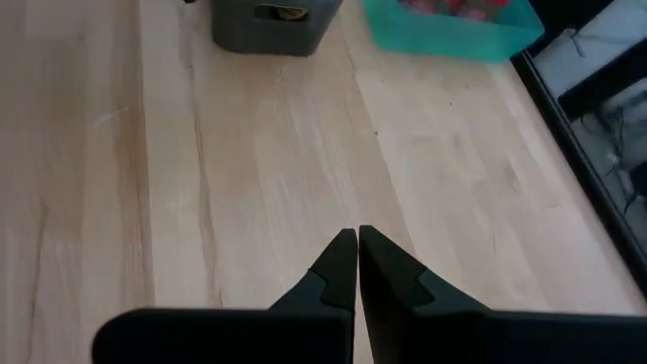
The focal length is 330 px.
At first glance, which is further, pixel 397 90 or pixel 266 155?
pixel 397 90

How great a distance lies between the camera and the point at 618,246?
429mm

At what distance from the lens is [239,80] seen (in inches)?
13.75

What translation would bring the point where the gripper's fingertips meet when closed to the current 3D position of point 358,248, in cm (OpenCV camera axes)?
(-0.2, -0.1, -2.0)

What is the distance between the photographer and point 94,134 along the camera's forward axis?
0.914 ft

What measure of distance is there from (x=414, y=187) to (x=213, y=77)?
24.6 centimetres

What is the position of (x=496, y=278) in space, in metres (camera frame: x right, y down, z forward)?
(0.182, 0.102, 0.350)

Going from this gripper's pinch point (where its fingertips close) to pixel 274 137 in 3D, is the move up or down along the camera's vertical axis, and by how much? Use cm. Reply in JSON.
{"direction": "up", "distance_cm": 6.6}

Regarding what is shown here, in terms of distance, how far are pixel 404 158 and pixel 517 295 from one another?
0.190 metres

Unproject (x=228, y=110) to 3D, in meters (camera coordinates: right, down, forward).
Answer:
(-0.099, -0.073, 0.330)

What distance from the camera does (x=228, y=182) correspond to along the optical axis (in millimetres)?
299

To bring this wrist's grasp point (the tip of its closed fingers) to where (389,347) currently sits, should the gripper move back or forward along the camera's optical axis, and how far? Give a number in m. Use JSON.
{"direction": "back", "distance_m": 0.039}

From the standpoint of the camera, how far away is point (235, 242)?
0.279m

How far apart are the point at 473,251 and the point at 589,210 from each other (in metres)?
0.221

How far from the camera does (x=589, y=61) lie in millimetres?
2389

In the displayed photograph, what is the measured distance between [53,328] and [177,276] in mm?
81

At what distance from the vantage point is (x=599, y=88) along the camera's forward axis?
1.450 meters

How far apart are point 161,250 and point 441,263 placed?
0.858 ft

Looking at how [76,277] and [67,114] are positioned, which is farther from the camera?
[67,114]

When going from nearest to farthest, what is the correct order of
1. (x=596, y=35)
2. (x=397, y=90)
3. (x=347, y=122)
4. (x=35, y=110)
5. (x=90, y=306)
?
(x=90, y=306), (x=35, y=110), (x=347, y=122), (x=397, y=90), (x=596, y=35)

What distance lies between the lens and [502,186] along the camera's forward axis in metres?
0.409

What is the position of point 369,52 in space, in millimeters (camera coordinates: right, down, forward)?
(57, -174, 434)

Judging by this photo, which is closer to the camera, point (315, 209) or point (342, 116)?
point (315, 209)

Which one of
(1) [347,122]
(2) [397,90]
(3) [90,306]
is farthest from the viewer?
(2) [397,90]

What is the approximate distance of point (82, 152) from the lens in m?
0.270

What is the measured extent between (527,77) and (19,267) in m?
0.649

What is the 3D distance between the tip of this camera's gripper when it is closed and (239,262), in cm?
19.0
